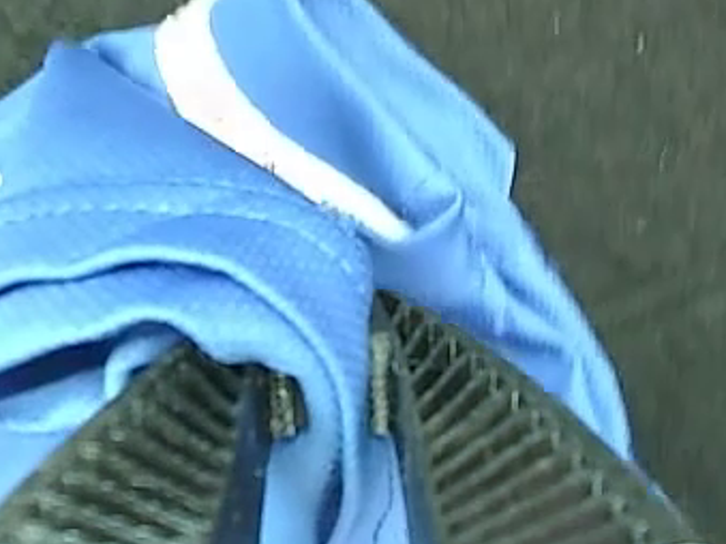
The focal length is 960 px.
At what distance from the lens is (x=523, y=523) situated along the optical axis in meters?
0.091

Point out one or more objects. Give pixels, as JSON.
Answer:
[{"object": "blue shirt", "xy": [80, 230]}]

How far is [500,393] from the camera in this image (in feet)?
0.357

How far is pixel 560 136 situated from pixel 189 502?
131 millimetres

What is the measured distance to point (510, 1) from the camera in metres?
0.198

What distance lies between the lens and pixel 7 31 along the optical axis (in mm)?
212

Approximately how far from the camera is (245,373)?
11.6 centimetres

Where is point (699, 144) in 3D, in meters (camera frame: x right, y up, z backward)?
(0.071, 0.027, -0.198)

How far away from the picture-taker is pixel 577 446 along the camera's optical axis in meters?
0.099

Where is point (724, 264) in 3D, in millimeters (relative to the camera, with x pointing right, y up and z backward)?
(77, 1, -201)

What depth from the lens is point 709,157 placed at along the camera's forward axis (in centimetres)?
19.8

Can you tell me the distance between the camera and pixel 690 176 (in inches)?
7.83
